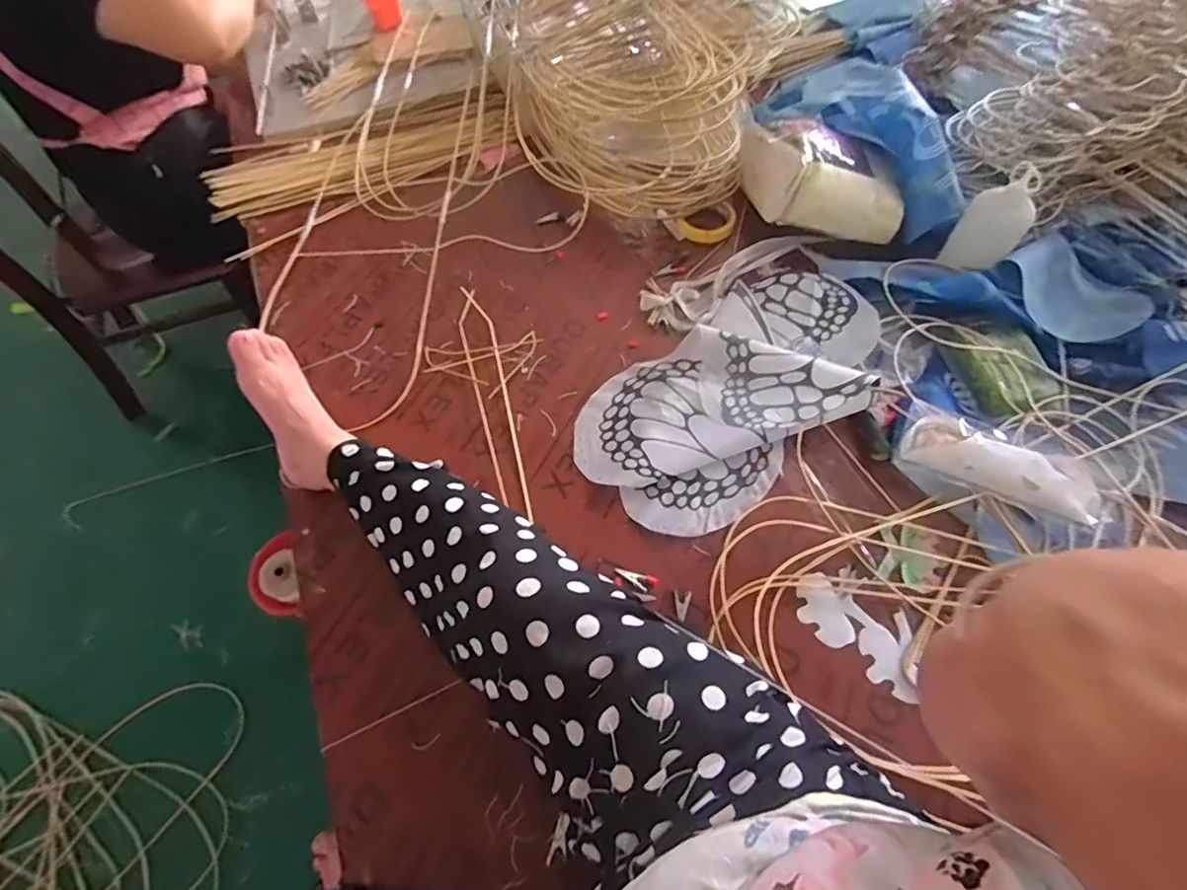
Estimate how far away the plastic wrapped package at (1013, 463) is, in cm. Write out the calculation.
Edge pixels: (905, 434), (1102, 504)
Real size ≈ 24.1 cm
Size in pixels = √((1102 - 905)² + (504 - 434)²) = 209 px
Focal length ≈ 550 px
Depth = focal length · real size / size in pixels = 550 · 24.1 / 209 = 63.4 cm
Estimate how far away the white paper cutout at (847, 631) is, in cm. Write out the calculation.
Edge pixels: (798, 582), (917, 676)
Real size ≈ 16.1 cm
Size in pixels = √((917 - 798)² + (676 - 582)²) = 152 px
Depth = focal length · real size / size in pixels = 550 · 16.1 / 152 = 58.3 cm
